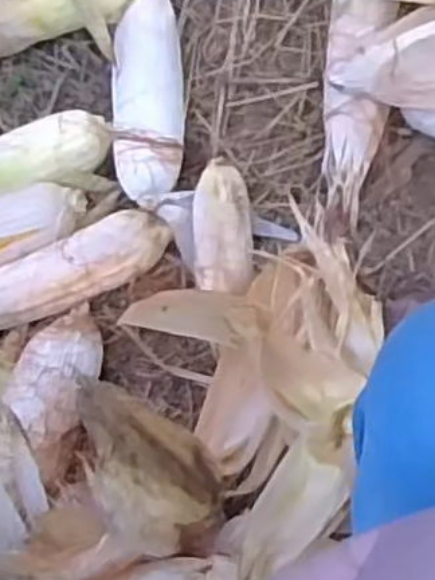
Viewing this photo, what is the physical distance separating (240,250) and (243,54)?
19.9 cm

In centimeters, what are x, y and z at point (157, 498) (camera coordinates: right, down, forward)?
(-4.7, 16.5, 64.1)

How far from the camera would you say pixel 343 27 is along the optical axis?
0.789 meters

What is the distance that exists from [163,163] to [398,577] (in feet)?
2.106

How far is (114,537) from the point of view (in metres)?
0.651

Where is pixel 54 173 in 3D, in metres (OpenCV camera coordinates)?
(-0.158, -0.110, 0.822)

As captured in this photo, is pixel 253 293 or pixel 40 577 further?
pixel 253 293

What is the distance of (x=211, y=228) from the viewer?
0.787 m

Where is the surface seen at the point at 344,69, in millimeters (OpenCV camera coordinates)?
(111, -192, 777)

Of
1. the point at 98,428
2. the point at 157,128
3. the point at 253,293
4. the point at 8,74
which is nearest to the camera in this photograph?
the point at 98,428

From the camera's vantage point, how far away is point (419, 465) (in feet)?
1.016

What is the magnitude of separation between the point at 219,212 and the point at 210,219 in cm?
1.1

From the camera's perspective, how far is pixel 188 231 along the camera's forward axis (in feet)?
2.694

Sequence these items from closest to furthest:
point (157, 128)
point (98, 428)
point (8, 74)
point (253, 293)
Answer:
point (98, 428) < point (253, 293) < point (157, 128) < point (8, 74)

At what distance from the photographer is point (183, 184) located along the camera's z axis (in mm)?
839

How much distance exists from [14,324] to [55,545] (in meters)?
0.223

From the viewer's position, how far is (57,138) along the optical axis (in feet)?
2.702

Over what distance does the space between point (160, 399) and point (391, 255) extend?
26.3cm

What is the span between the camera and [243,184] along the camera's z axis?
80.2 centimetres

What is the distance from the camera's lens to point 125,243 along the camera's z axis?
803 mm

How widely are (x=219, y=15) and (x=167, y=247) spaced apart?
233mm

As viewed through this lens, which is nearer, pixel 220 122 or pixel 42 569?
pixel 42 569

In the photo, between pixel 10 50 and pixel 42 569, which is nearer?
pixel 42 569
